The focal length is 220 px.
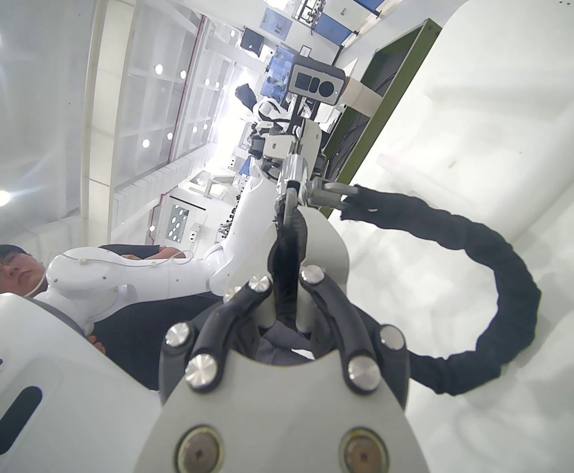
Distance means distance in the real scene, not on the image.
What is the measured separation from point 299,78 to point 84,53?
6.023 meters

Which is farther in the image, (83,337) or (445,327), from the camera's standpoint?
(83,337)

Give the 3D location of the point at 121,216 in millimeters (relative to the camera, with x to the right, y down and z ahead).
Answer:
(-4349, -329, 5478)

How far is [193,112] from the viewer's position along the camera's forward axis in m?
6.611

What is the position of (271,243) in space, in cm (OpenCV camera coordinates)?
(-0.8, 0.8, 10.9)

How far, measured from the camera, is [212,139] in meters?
7.067

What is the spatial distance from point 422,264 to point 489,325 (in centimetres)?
11.5

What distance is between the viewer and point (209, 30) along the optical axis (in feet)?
18.377

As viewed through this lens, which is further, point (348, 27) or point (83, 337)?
point (348, 27)

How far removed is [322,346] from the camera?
0.076 m

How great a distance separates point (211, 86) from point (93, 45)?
324.9cm

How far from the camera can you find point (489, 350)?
0.557 feet

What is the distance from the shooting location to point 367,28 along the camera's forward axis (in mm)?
4004

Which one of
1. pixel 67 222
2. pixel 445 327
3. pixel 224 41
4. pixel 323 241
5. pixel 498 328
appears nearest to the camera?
pixel 323 241

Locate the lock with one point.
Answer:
(323,193)

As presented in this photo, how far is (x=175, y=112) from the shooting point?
6.237 metres

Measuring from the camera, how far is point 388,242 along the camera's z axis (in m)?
0.365

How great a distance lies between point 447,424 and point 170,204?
7570 millimetres
